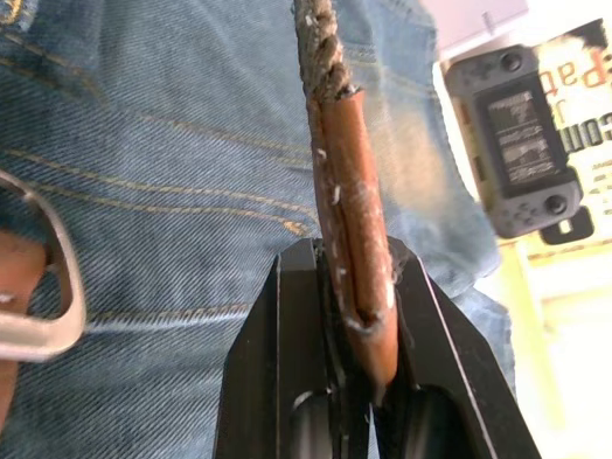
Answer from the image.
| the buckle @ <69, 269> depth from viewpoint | 10.1 centimeters |
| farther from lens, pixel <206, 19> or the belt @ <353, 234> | Pixel <206, 19> |
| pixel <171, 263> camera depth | 13.0 centimeters |
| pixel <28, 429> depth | 9.2 centimeters |
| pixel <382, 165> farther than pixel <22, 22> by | 18.5 centimeters |
